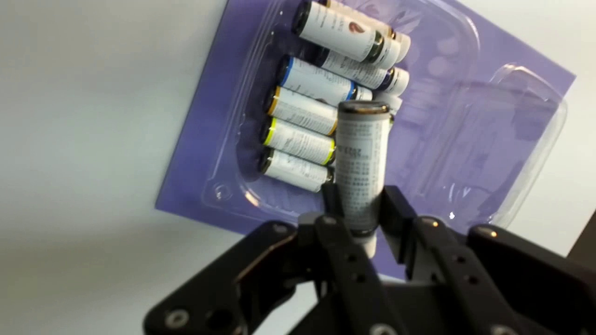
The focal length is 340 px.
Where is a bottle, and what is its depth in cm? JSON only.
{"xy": [362, 149], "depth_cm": 14.8}
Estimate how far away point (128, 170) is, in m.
0.28
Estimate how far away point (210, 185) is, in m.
0.29
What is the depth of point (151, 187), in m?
0.29
